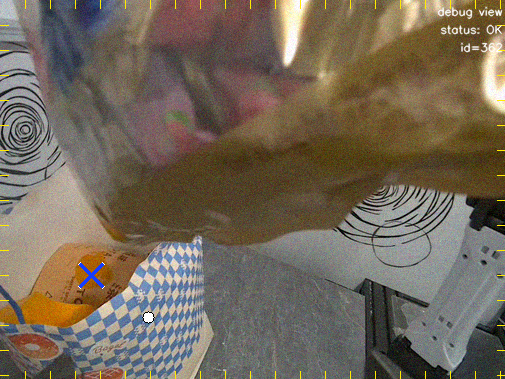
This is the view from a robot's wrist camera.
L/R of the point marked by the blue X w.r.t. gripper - left
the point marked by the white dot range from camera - 31.6 cm
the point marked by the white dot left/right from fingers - left: 7.4 cm
